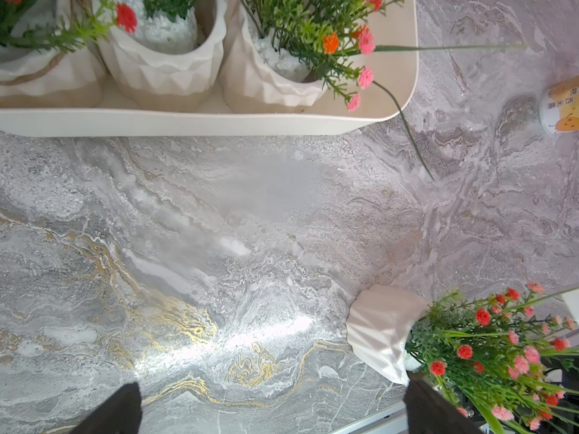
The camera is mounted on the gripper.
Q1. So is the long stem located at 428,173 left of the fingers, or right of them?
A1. right

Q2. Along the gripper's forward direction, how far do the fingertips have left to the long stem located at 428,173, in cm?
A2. approx. 29.5 cm

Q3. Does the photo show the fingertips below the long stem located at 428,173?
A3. yes

